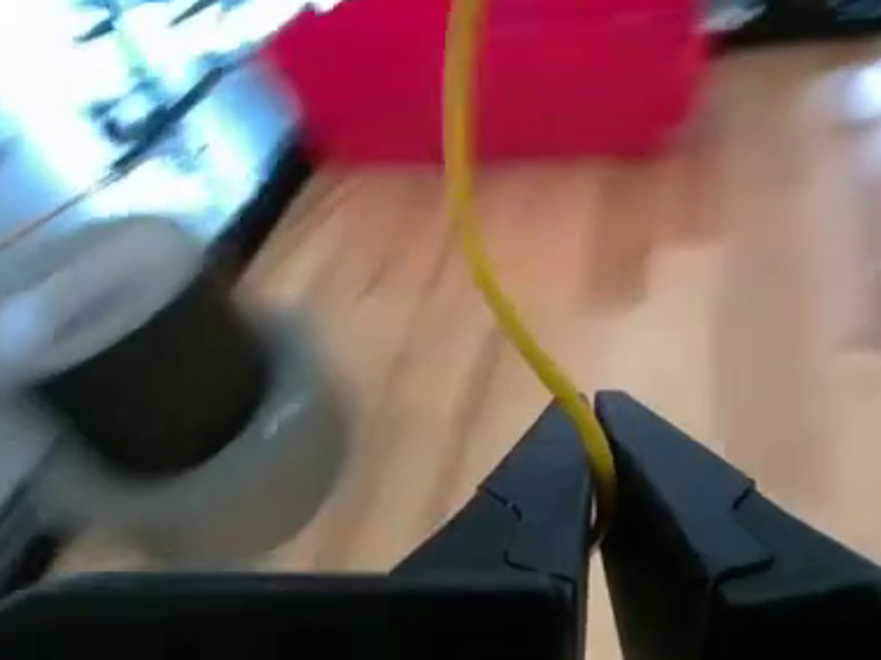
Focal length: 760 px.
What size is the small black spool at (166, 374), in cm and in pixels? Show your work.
True size: about 11.4 cm
Edge pixels: (56, 264), (233, 440)
Size in pixels = sqrt((233 - 56)^2 + (440 - 264)^2) = 250 px
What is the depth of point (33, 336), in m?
0.307
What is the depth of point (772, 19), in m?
0.567
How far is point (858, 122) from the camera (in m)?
0.487
